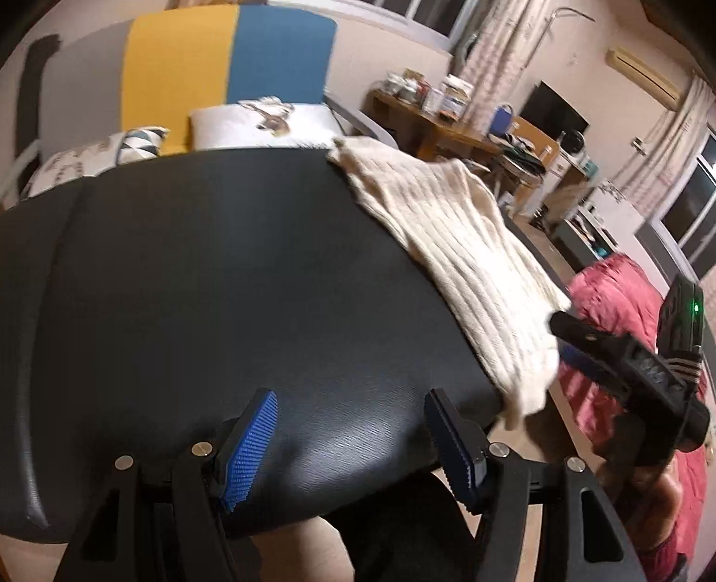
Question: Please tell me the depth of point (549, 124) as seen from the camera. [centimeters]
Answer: 162.7 centimeters

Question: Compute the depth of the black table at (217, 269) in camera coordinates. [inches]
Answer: 10.7 inches

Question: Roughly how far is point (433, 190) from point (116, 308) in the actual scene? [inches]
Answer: 17.2 inches

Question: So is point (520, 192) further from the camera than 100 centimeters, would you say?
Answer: Yes

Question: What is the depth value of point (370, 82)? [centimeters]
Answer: 115.9 centimeters

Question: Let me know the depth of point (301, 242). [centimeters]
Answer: 33.4 centimeters

